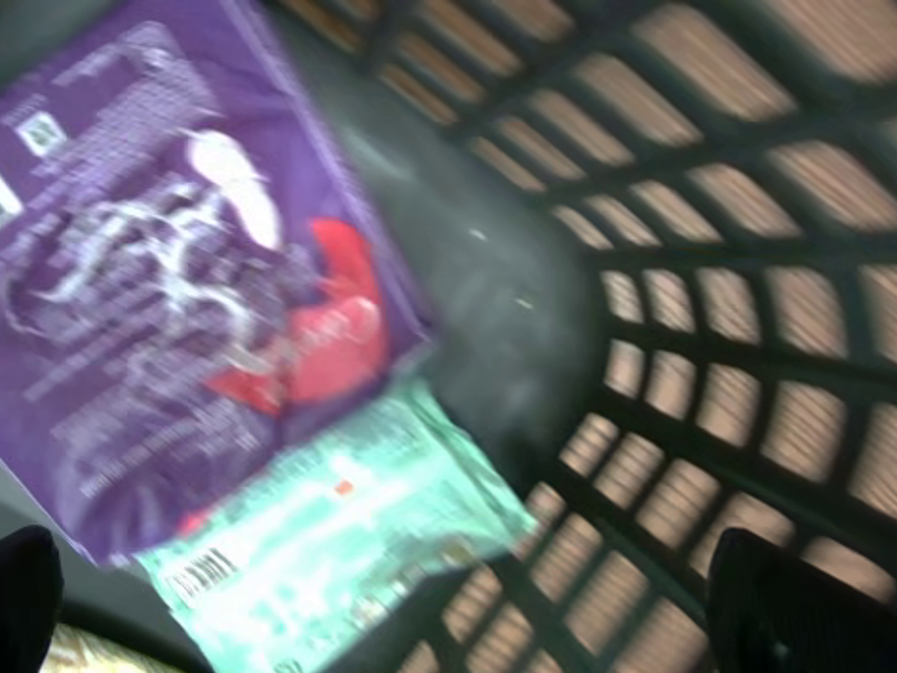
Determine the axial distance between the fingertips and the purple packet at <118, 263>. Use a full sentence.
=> The along-axis distance from the fingertips to the purple packet at <118, 263> works out to 0.073 m.
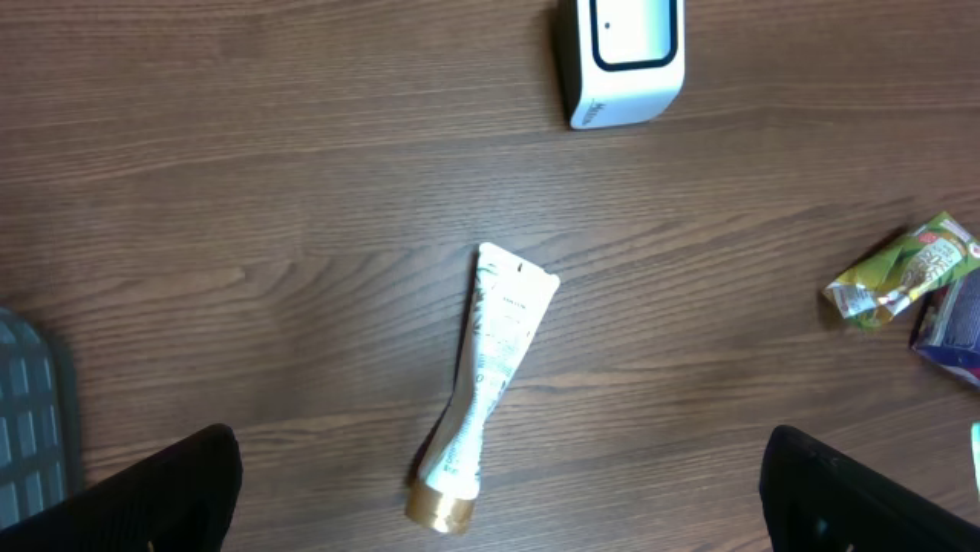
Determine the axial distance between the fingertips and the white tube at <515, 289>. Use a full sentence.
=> The along-axis distance from the fingertips to the white tube at <515, 289> works out to 0.278 m.
